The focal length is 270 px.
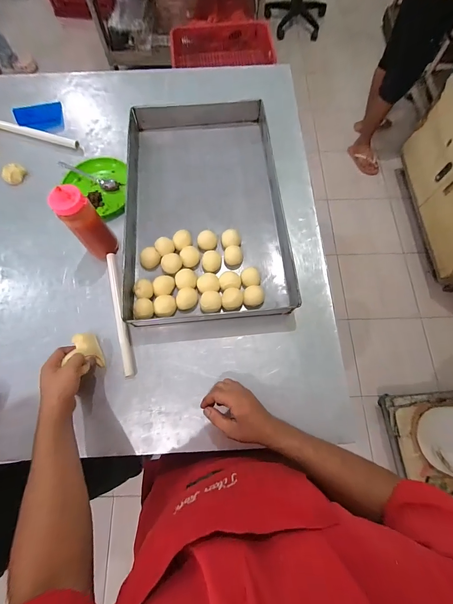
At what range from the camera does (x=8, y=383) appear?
558mm

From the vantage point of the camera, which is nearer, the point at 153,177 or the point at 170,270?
the point at 170,270

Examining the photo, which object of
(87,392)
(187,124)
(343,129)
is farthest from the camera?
(343,129)

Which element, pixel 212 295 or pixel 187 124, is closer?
pixel 212 295

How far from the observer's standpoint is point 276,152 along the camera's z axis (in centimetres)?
74.5

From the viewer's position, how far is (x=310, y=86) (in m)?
2.038

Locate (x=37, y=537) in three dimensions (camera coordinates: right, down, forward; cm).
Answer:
(-23.4, 29.2, 33.8)

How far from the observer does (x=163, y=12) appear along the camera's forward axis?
172.0cm

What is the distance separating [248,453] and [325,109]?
2.218 m

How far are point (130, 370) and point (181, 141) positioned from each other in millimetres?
598

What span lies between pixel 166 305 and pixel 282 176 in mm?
460

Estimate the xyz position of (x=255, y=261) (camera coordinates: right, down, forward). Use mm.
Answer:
(69, -97, 648)

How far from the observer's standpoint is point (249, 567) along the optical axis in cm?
22.6

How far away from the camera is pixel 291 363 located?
0.562 m

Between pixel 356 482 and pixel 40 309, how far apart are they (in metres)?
0.685

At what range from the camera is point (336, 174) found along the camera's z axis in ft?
5.614

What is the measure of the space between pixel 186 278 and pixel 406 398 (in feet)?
3.868

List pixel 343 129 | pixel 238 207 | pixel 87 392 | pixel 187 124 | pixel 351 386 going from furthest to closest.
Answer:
pixel 343 129, pixel 351 386, pixel 187 124, pixel 238 207, pixel 87 392

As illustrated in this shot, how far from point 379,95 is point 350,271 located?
976 millimetres

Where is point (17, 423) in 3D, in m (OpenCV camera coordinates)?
(-0.425, 0.246, 0.554)

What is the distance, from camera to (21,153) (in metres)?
0.727

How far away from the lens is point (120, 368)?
0.554m
